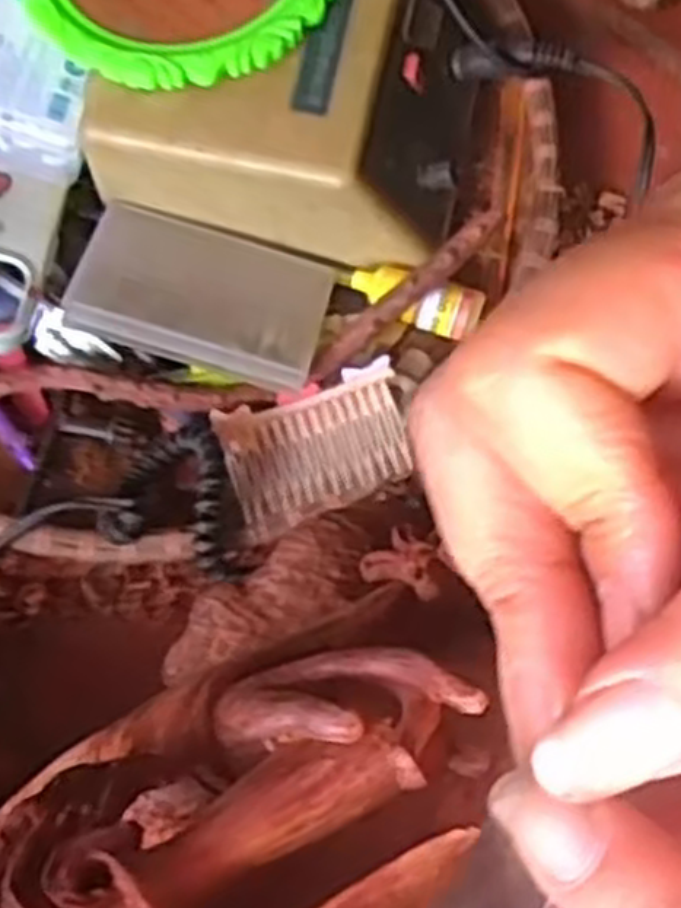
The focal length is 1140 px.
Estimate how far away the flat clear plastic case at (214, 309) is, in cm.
46.3
